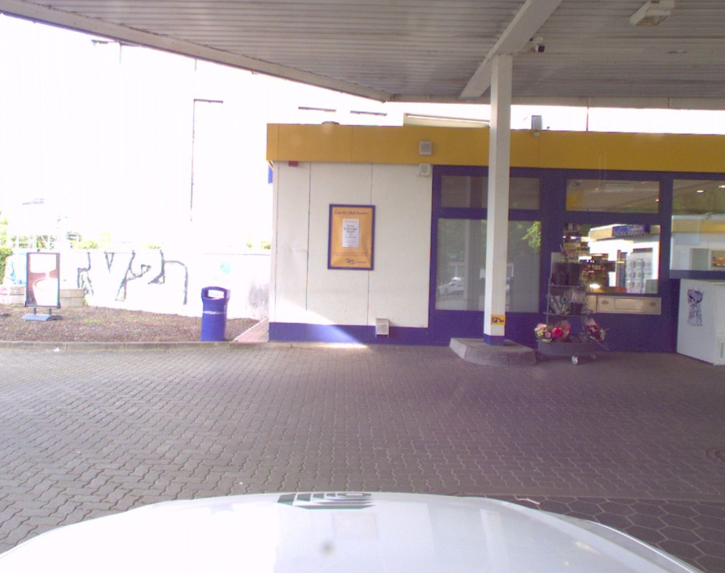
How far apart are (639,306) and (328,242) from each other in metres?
5.12

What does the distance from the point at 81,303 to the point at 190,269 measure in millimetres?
5378

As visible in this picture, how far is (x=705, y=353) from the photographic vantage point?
892cm

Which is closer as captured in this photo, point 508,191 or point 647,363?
point 647,363

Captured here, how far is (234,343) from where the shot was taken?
9.22 meters

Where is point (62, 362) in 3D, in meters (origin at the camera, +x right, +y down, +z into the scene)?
(-4.45, 1.11, 8.15)

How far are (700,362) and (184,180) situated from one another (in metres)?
35.2

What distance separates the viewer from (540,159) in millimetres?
9382

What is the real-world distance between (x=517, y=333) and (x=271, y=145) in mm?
5008

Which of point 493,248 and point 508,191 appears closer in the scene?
point 493,248

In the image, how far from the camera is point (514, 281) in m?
9.58

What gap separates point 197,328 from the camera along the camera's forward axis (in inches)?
461

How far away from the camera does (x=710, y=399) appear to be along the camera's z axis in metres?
6.78

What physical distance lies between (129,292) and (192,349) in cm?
875

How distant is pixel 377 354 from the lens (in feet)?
28.7

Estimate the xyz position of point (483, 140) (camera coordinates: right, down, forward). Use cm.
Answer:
(190, -232, 933)

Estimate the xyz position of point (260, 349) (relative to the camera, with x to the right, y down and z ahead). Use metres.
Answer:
(-1.66, 0.99, 9.07)

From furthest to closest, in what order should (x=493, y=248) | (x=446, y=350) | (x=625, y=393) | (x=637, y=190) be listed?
(x=637, y=190)
(x=446, y=350)
(x=493, y=248)
(x=625, y=393)

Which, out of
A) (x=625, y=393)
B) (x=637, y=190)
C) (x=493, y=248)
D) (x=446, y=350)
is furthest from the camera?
(x=637, y=190)

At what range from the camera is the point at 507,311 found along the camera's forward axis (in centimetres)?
955

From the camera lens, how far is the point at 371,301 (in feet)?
30.9

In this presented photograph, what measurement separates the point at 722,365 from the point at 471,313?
357cm

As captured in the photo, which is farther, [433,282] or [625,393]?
[433,282]
